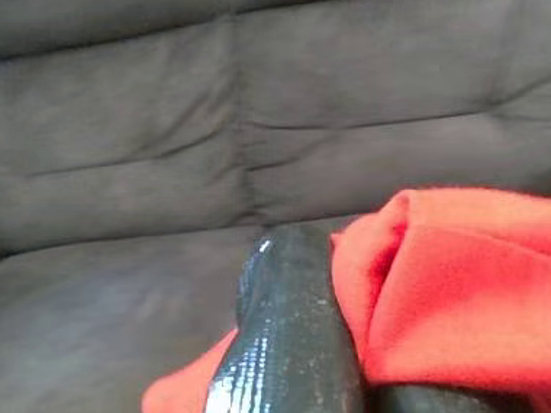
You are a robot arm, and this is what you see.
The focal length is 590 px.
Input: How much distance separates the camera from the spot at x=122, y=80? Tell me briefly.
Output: Looks like 90.8 centimetres.
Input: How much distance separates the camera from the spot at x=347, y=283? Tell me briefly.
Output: Looks like 6.6 centimetres.
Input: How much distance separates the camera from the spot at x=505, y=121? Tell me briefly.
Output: Looks like 80.1 centimetres.
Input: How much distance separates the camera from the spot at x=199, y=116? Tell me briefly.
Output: Looks like 89.9 centimetres.
